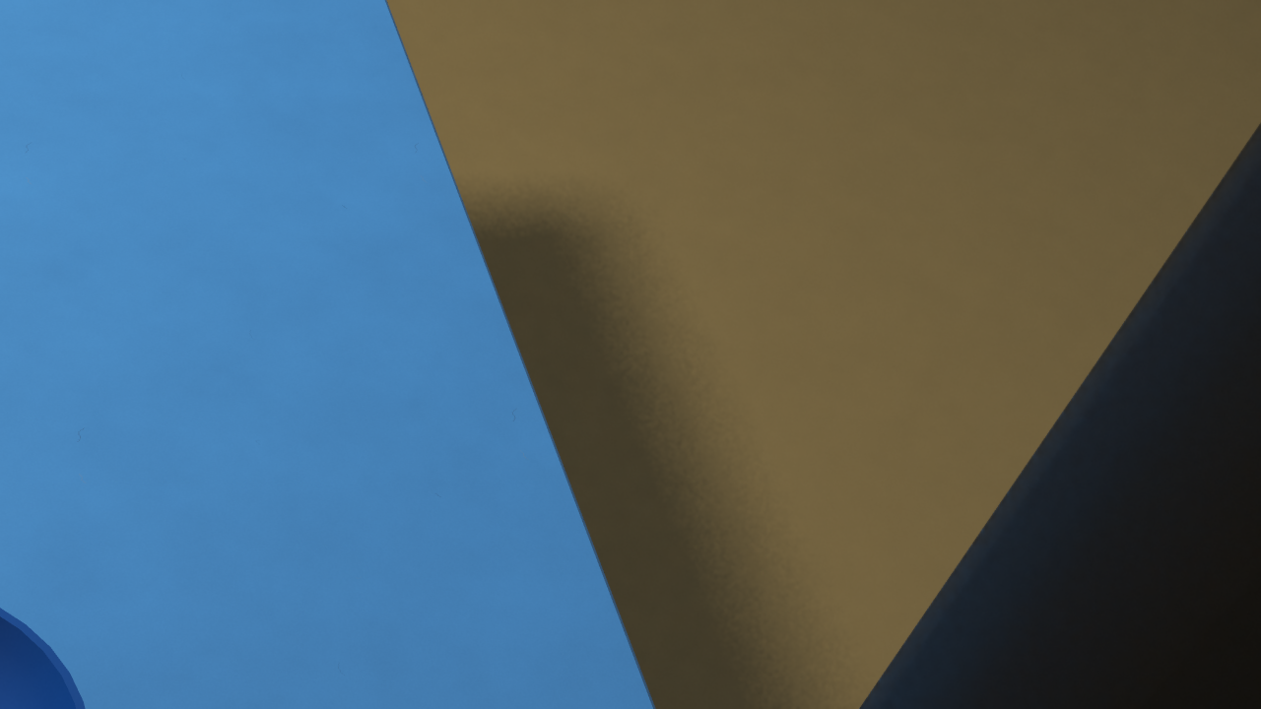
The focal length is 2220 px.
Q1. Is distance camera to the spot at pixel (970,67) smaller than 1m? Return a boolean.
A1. false

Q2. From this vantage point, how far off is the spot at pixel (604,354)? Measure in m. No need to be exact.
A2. Somewhere near 2.0m.

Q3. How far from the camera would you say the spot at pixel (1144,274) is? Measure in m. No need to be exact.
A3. The depth is 2.3m.

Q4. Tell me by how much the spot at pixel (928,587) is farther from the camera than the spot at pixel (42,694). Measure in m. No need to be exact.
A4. I'd say 1.1m.

